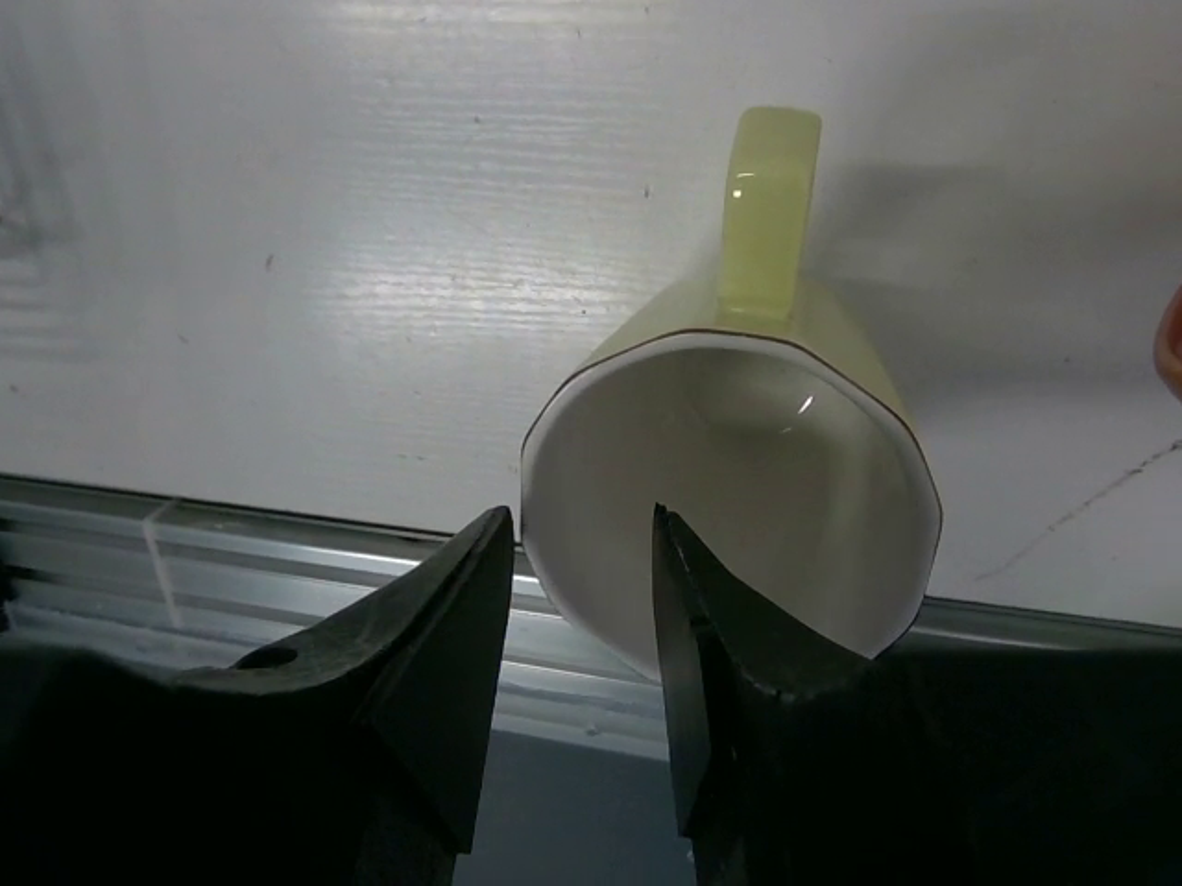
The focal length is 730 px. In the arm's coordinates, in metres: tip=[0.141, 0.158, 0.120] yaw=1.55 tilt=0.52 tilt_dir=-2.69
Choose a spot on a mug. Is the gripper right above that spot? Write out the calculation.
Mug: pixel (741, 407)
Where the gripper would land: (604, 487)
Offset right in the picture ≈ 0.024 m
Offset up in the picture ≈ -0.007 m, after correcting for the viewing angle (in raw pixels, the point is above the landing spot)
Picture right, in the arm's axes = (cos(yaw), sin(yaw)) = (cos(1.55), sin(1.55)) = (0.021, 1.000)
Picture up, in the arm's axes = (-sin(yaw), cos(yaw)) = (-1.000, 0.021)
Move = offset right · picture right + offset up · picture up = 0.024 · (0.021, 1.000) + (-0.007) · (-1.000, 0.021) = (0.008, 0.024) m
New position = tip + move = (0.141, 0.158) + (0.008, 0.024) = (0.149, 0.182) m
Distance to move = √(0.008² + 0.024²) = 0.025 m
Lined up (within 0.02 m)? 0.025 ≥ 0.02, so no
